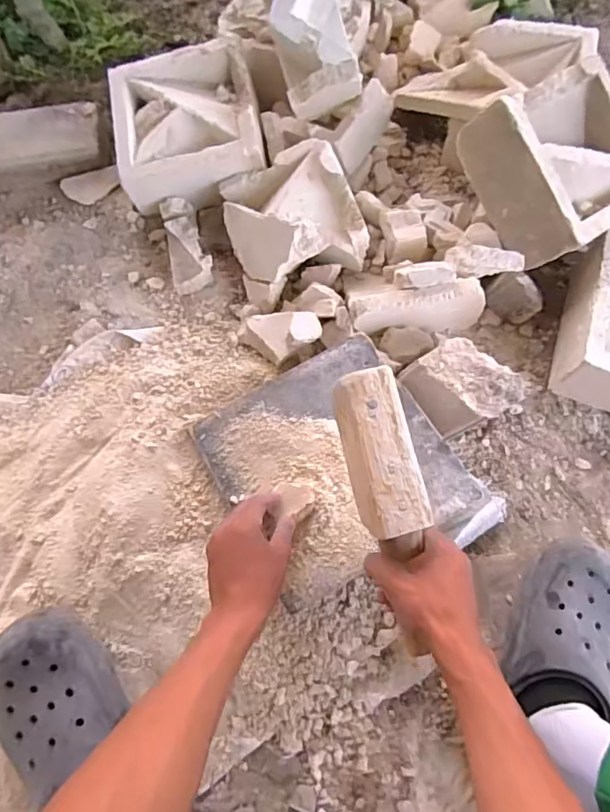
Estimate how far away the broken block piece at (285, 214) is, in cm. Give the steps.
Endpoints: (300, 142), (358, 271)
Physical span: about 19.1 cm
Span in pixels = sqrt((358 - 300)^2 + (271 - 142)^2) = 141 px
Focal length: about 550 px
Depth = focal length * physical span / span in pixels = 550 * 19.1 / 141 = 74.5 cm
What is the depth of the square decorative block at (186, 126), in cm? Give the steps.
Endpoints: (164, 53), (205, 206)
Physical span: about 23.0 cm
Span in pixels = sqrt((205 - 164)^2 + (206 - 53)^2) = 158 px
Depth = focal length * physical span / span in pixels = 550 * 23.0 / 158 = 80.1 cm
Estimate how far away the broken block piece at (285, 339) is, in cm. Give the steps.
Endpoints: (238, 335), (321, 335)
Physical span: about 10.6 cm
Span in pixels = 321 - 238 = 83 px
Depth = focal length * physical span / span in pixels = 550 * 10.6 / 83 = 70.2 cm
